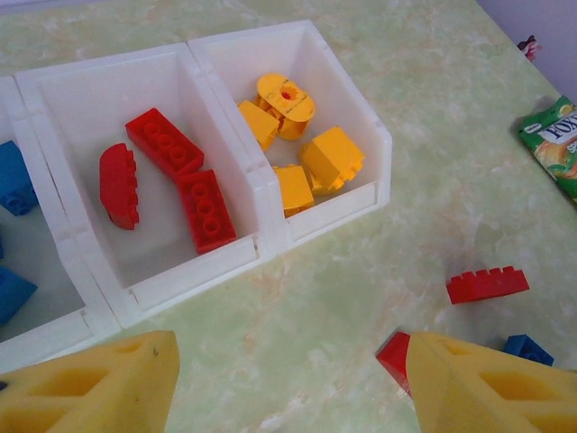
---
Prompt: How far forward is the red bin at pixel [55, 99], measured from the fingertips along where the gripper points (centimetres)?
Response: 19.2 cm

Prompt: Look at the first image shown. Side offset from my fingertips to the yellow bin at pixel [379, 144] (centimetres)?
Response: 7.1 cm right

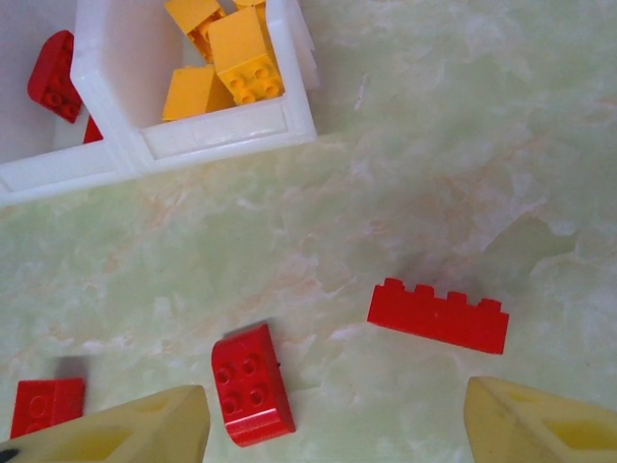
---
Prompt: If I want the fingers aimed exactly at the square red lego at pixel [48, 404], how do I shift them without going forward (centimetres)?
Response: 17.5 cm left / 11.9 cm down

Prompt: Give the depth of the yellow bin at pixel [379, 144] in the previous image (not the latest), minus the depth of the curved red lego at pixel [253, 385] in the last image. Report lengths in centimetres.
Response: 8.3 cm

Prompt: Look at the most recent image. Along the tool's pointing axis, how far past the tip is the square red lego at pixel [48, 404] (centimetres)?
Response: 11.0 cm

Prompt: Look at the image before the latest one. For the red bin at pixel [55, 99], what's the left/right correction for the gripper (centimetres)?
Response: 17.4 cm left

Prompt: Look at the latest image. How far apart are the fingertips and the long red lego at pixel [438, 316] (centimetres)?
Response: 10.8 cm

